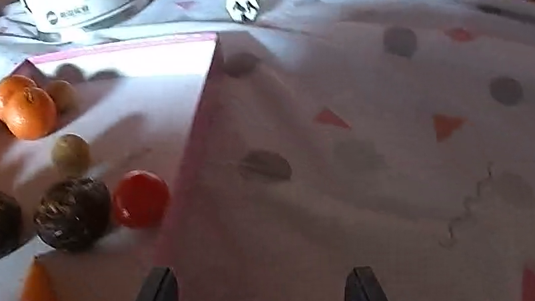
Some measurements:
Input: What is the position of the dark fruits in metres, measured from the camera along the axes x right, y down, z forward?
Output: (-0.093, 0.019, 0.187)
